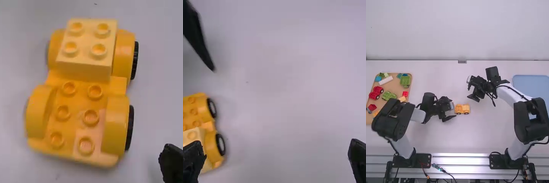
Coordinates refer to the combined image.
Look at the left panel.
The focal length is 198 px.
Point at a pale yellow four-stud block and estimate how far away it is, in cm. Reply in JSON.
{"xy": [85, 42], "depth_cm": 12.1}
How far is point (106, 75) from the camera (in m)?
0.117
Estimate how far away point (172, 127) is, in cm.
12.4
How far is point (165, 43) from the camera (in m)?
0.158
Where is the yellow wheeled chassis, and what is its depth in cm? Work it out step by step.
Location: (74, 106)
Edge pixels: (71, 159), (98, 18)
Apparent size = √((98 - 71)² + (159 - 18)²) = 144 px
True size ≈ 8.8 cm
Depth = focal length · true size / apparent size = 198 · 8.8 / 144 = 12.1 cm
